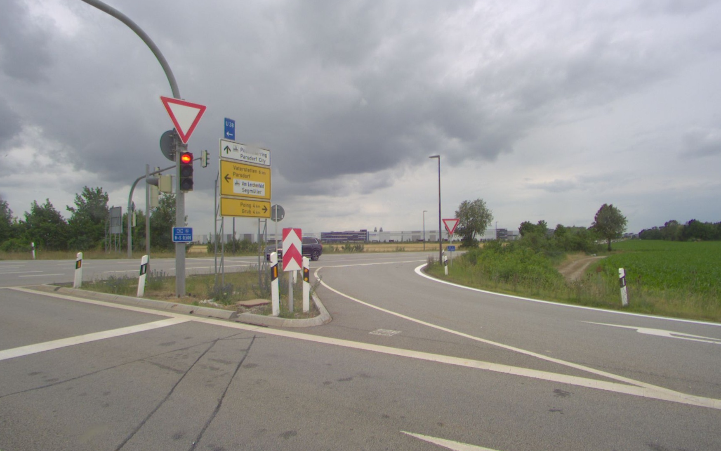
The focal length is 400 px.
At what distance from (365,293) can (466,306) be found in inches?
122

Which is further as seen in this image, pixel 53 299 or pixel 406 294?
pixel 406 294

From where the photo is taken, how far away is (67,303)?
8.82 meters

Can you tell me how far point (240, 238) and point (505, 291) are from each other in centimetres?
3584

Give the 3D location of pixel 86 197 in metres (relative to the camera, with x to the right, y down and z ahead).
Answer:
(-27.86, -2.79, 40.63)

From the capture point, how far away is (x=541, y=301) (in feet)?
38.3

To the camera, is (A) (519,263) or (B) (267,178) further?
(A) (519,263)

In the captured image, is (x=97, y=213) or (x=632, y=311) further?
(x=97, y=213)

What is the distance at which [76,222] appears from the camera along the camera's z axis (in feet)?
127

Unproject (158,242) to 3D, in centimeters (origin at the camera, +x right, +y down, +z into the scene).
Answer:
(-2004, 167, 3967)

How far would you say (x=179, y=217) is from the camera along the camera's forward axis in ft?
132

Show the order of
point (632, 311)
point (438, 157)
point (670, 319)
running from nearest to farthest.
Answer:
point (670, 319), point (632, 311), point (438, 157)

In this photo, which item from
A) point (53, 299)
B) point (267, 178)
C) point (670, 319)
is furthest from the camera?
point (267, 178)

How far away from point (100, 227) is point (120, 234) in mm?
2641

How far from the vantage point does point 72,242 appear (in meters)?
38.0

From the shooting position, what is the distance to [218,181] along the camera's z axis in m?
12.4

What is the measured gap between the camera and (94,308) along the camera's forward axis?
821 centimetres

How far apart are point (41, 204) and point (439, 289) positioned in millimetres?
42058

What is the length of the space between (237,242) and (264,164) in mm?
32280

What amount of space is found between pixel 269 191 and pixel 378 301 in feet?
19.7

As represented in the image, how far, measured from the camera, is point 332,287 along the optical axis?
41.9 ft

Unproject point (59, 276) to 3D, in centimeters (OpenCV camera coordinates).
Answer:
(-1119, 182, 1476)

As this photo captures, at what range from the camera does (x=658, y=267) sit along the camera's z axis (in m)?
33.9
